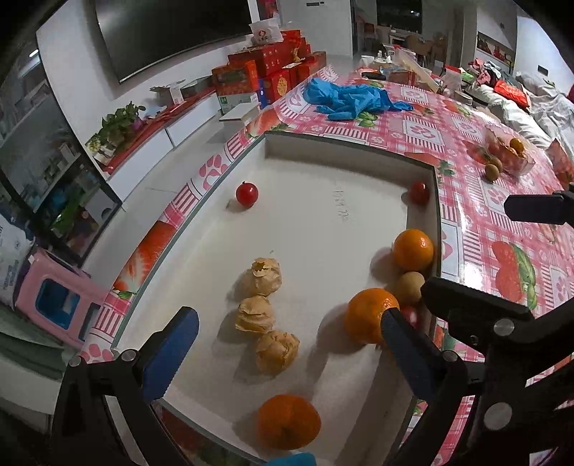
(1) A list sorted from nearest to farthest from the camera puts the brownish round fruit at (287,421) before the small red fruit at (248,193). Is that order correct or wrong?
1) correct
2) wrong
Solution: 1
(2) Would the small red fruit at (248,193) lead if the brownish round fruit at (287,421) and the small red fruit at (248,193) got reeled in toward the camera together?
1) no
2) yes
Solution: 1
